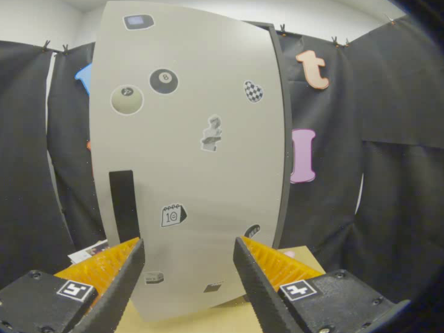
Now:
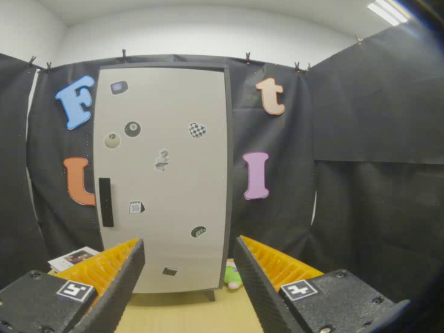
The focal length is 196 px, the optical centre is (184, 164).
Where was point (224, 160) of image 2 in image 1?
[282, 133]
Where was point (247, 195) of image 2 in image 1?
[292, 177]
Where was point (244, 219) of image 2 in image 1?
[288, 205]
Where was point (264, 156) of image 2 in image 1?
[311, 134]
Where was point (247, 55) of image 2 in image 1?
[282, 27]
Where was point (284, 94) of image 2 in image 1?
[326, 68]
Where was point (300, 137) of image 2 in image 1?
[346, 115]
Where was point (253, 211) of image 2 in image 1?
[298, 197]
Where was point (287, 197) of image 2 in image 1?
[332, 181]
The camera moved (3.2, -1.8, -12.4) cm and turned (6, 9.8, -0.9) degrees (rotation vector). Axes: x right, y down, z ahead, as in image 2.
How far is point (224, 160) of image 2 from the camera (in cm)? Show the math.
Match in image 1: (282, 133)
Lens distortion: too large to triangulate
Estimated depth ≈ 53.0 cm
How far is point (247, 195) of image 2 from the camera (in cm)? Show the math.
Match in image 1: (292, 177)
Lens distortion: too large to triangulate
Estimated depth ≈ 107.4 cm
